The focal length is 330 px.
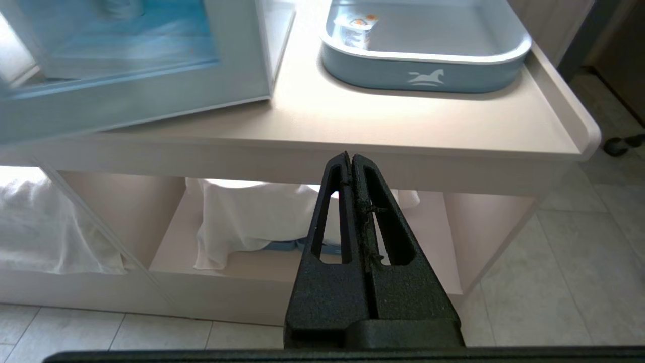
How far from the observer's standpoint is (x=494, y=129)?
0.465m

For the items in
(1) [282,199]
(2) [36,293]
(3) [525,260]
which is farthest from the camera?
(3) [525,260]

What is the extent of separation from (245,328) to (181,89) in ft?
3.098

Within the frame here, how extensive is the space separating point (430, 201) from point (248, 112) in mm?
690

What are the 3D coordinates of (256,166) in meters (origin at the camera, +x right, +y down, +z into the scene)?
(-0.100, -0.025, 0.500)

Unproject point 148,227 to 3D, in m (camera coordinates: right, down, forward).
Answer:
(-0.459, 0.116, 0.863)

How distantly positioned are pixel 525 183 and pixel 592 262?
3.872 ft

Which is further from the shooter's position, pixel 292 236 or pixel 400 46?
pixel 292 236

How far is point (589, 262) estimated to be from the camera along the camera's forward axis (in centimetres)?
130.8

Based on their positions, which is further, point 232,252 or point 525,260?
point 525,260

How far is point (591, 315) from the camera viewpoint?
1.195m

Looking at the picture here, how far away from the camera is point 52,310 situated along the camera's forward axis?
3.950 feet

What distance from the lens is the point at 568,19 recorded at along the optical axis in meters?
0.943

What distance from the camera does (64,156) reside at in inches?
20.92

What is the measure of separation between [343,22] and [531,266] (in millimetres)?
1241

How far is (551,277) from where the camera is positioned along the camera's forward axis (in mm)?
1269

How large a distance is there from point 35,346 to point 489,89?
1.578 metres

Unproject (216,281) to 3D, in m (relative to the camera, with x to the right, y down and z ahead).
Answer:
(-0.288, 0.267, 0.889)

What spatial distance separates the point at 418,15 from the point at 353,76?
11.56 inches

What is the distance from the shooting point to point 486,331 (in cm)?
115.5

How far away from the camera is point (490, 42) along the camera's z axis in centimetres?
61.4

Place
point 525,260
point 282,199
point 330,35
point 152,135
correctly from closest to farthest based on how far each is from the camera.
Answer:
point 152,135
point 330,35
point 282,199
point 525,260

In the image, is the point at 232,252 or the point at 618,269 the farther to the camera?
the point at 618,269
